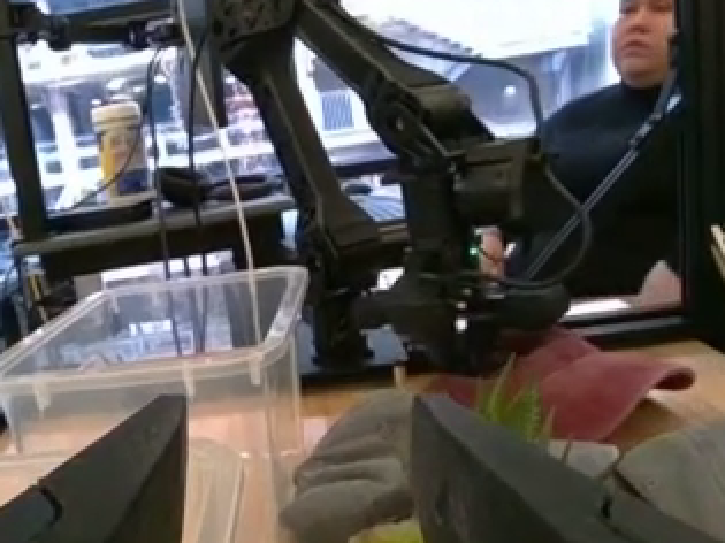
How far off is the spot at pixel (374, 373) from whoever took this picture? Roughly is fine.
Approximately 0.76 metres.
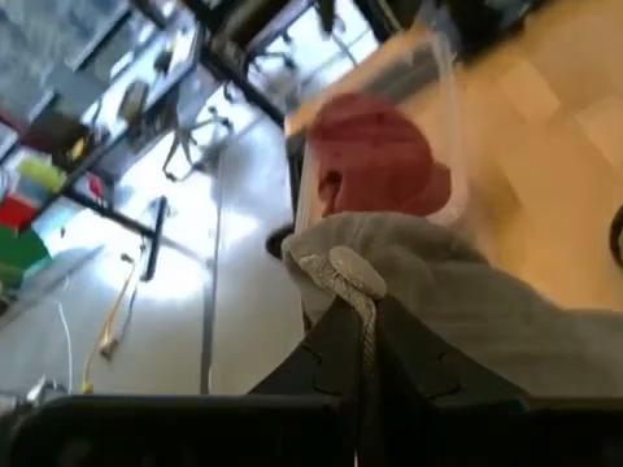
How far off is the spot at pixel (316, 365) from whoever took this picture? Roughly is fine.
Approximately 0.07 metres.
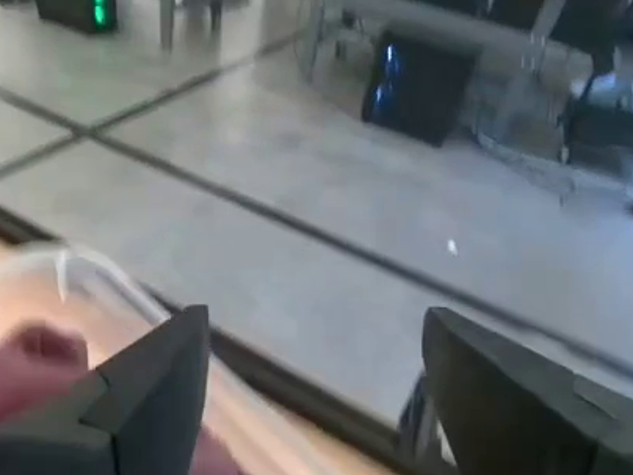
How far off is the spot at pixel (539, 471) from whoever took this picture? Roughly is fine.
Approximately 0.07 metres.
